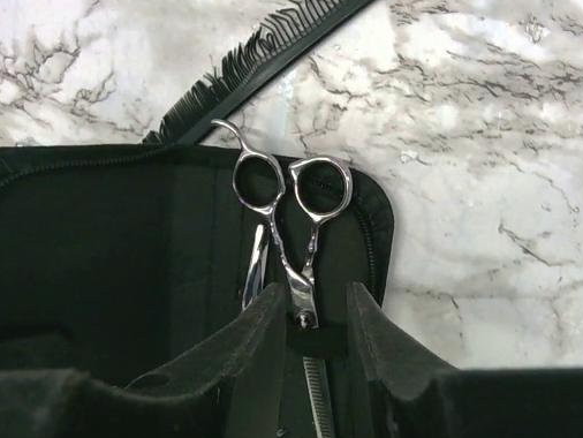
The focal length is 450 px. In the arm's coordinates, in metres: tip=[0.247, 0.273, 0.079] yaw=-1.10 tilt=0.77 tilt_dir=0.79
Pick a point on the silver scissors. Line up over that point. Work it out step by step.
Silver scissors: at (301, 281)
Where the gripper would land: (358, 257)
Error right in the image ≈ -0.026 m
Error up in the image ≈ -0.012 m
Image right, in the arm's axes = (cos(yaw), sin(yaw)) = (cos(-1.10), sin(-1.10)) = (0.454, -0.891)
Image up, in the arm's axes = (-sin(yaw), cos(yaw)) = (0.891, 0.454)
Move = error right × image right + error up × image up = -0.026 × (0.454, -0.891) + (-0.012) × (0.891, 0.454) = (-0.022, 0.018) m
New position = tip + move = (0.247, 0.273) + (-0.022, 0.018) = (0.225, 0.291) m
Length of the move = √((-0.022)² + 0.018²) = 0.028 m
Lined up to begin with (within 0.02 m)? 0.028 ≥ 0.02, so no
